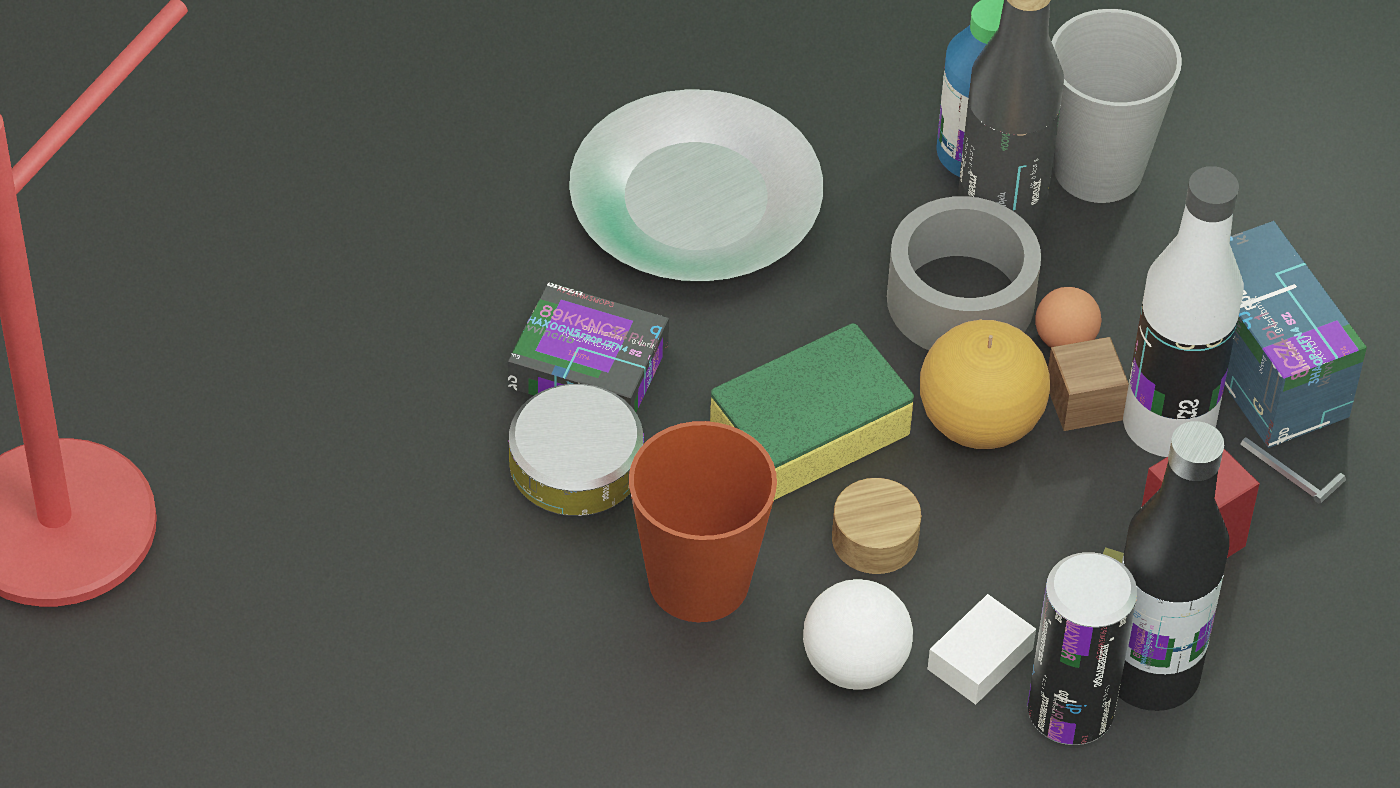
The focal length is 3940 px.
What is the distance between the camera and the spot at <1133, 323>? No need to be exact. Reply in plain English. It's roughly 2.6 meters from the lens.
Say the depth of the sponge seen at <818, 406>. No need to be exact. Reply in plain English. It's about 2.5 meters away.
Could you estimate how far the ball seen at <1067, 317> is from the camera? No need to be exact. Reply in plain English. The ball seen at <1067, 317> sits about 2.5 meters away.
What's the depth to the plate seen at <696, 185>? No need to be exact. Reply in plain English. The plate seen at <696, 185> sits about 2.7 meters away.
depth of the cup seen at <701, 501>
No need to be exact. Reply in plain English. Close to 2.4 meters.
